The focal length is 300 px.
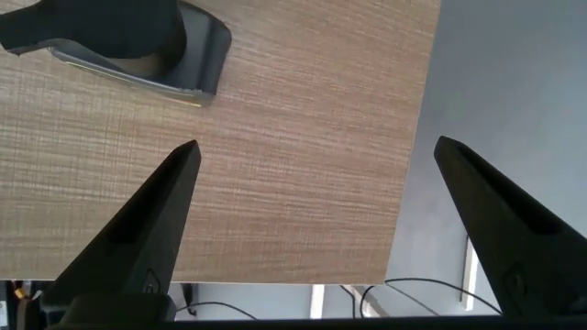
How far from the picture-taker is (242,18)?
9.07 inches

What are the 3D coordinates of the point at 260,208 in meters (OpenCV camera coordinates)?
(-0.028, 0.037, 0.251)

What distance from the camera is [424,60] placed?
0.28 m

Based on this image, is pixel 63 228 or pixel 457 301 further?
pixel 457 301

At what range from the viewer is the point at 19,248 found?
0.669ft

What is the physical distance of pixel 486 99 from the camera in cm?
123.9

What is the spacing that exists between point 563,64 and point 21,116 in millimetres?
1835

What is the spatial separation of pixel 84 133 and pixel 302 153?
161mm

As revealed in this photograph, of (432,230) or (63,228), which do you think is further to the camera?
(432,230)

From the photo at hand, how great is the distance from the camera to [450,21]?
1147mm

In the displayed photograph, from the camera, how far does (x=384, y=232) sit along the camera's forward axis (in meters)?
0.29

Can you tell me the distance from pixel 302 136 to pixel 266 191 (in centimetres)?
5.5

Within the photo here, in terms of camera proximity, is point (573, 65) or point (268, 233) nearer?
point (268, 233)

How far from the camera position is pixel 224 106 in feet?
0.77

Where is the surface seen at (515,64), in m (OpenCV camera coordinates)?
(0.929, -0.418, 1.261)

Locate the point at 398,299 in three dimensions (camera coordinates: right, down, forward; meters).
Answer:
(0.435, 0.566, 1.256)

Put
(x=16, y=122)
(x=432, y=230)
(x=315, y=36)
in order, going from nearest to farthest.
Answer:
1. (x=16, y=122)
2. (x=315, y=36)
3. (x=432, y=230)

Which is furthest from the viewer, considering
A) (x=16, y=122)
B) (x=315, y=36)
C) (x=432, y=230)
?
(x=432, y=230)

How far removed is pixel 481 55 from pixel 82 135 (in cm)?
140.3

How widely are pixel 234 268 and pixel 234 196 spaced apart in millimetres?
61

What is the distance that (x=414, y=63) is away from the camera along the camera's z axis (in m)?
0.28

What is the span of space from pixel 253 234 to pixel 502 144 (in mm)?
1402

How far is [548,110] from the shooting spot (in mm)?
1350
